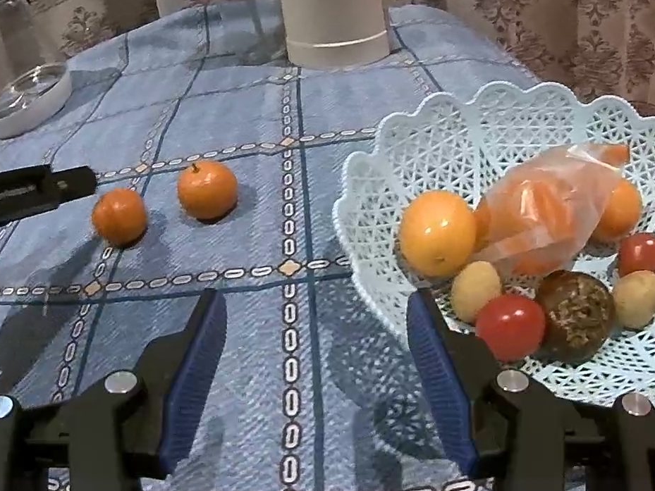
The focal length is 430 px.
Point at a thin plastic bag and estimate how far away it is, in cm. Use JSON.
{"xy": [538, 216], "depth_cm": 16.3}
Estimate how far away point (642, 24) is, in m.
0.61
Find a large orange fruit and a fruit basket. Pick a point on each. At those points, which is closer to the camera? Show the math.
Large orange fruit: pixel (436, 226), depth ~ 18.6 cm
Fruit basket: pixel (456, 146), depth ~ 25.4 cm
Depths: 18.6 < 25.4
Closer to the camera: large orange fruit
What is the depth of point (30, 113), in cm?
48.2
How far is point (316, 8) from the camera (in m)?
0.43
